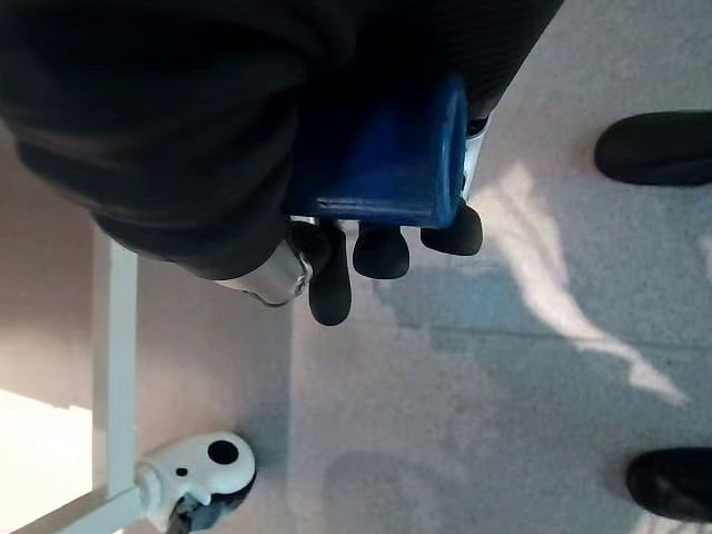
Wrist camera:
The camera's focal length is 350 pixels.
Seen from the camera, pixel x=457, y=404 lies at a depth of 0.414 meters.
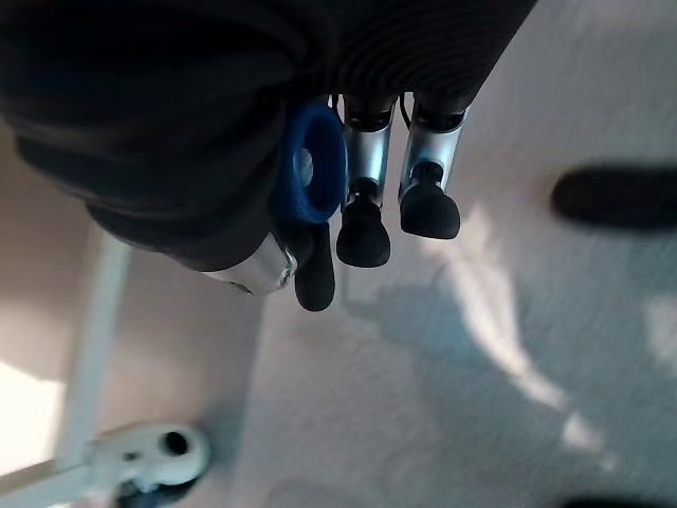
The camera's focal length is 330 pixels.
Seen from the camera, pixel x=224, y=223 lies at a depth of 0.064 meters.
